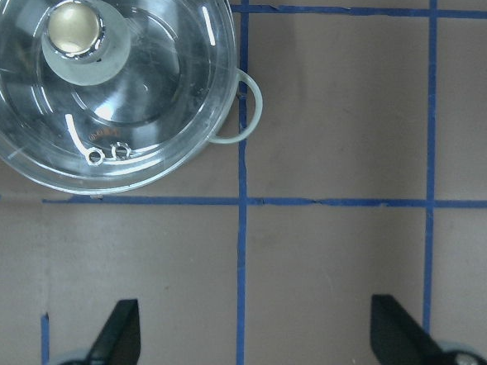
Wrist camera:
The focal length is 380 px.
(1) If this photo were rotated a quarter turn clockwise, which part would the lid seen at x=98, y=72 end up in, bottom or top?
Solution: top
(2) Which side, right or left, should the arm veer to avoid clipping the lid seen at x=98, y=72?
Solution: right
